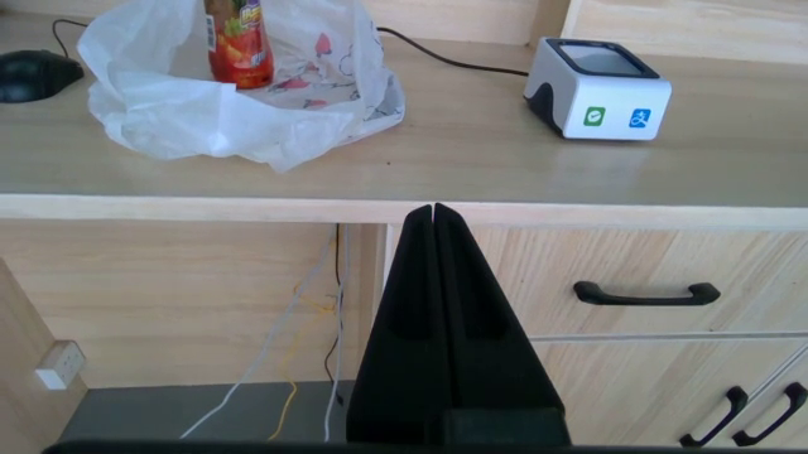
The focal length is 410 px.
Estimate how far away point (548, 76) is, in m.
0.384
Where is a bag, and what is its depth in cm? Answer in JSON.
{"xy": [279, 131], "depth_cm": 26.0}
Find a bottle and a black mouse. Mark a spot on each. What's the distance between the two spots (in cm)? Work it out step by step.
Bottle: pixel (240, 52), depth ≈ 40.3 cm
Black mouse: pixel (38, 71), depth ≈ 36.8 cm
Gap across the image ≈ 17.1 cm
Depth gap = 40.3 - 36.8 = 3.5 cm
Straight-line distance = sqrt(gap across the image^2 + depth gap^2) = sqrt(17.1^2 + 3.5^2) = 17.5 cm
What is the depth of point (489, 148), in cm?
34.4
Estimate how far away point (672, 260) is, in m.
0.323
